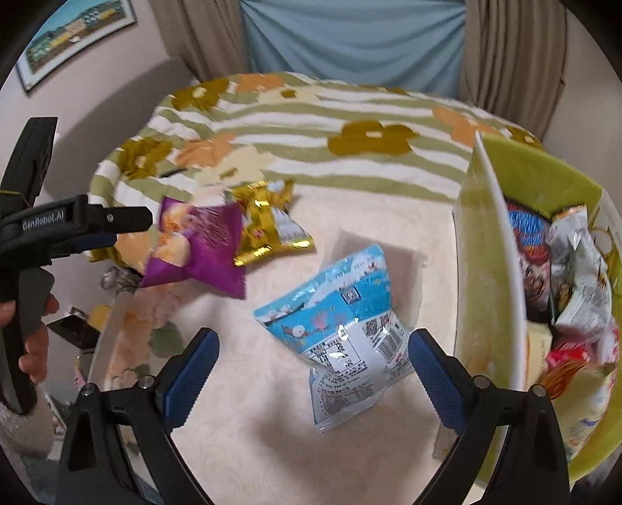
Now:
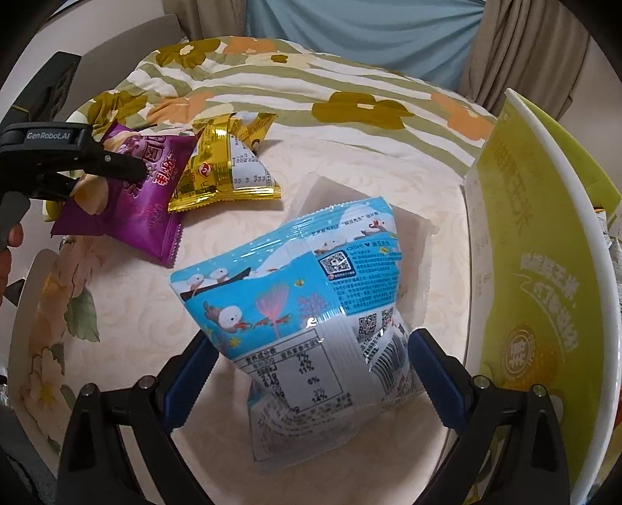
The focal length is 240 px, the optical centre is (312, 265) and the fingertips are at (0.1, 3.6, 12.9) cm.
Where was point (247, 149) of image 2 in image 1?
[284, 214]
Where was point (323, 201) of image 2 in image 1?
[344, 249]
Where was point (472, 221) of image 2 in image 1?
[460, 243]
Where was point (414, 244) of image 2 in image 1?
[409, 270]
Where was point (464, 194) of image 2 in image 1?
[454, 220]
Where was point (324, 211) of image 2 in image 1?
[341, 260]
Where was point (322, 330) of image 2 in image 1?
[346, 331]
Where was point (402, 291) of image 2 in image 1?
[400, 303]
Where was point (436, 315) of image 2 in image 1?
[429, 317]
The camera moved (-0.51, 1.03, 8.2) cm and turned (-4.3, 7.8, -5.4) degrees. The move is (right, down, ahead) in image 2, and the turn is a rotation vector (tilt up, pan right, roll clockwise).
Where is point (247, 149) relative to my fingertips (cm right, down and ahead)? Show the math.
Same point in image 1: (284, 214)
Lens distortion: too large to triangulate
Depth by eye ≈ 16.0 cm
Right of the camera ≈ -4.9 cm
Down from the camera ≈ -8.7 cm
Offset = (right, down, depth) − fingertips = (-4.9, -8.7, 16.0) − (0.1, 3.6, 12.9) = (-5.0, -12.3, 3.1) cm
Between the fingers? no
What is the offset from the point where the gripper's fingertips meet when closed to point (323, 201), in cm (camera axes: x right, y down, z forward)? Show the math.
Same point in image 1: (344, 249)
Lens distortion: small
Without the rotation = (344, 249) rotated by (4.3, -7.8, 5.4) degrees = (313, 233)
Parallax in y = 233 − 201 = 32 px
Pixels from centre = 233 − 265 = -32 px
Depth = (focal length × move down − pixels from centre × move ahead) / parallax = (240 × 1.03 − (-32) × 8.2) / 32 = (247.2 − (-262.4)) / 32 = 509.6 / 32 = 15.9 cm
Right of the camera ≈ 0.8 cm
Down from the camera ≈ -4.4 cm
Offset = (right, down, depth) − fingertips = (0.8, -4.4, 15.9) − (0.1, 3.6, 12.9) = (0.7, -8.0, 3.0) cm
Between the fingers? no
